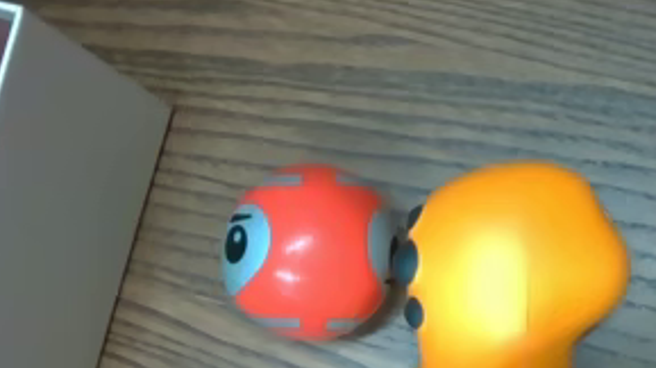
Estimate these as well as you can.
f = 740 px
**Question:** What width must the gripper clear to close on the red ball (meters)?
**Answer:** about 0.052 m

